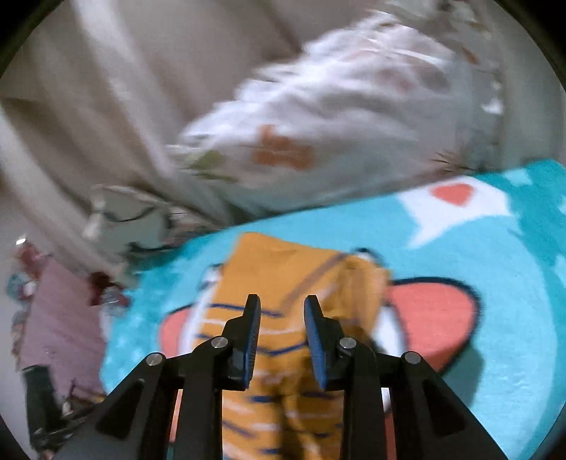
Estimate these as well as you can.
Q: Say which is nearer to the lens: the surface at [283, 372] or the garment @ [283, 269].
A: The surface at [283, 372]
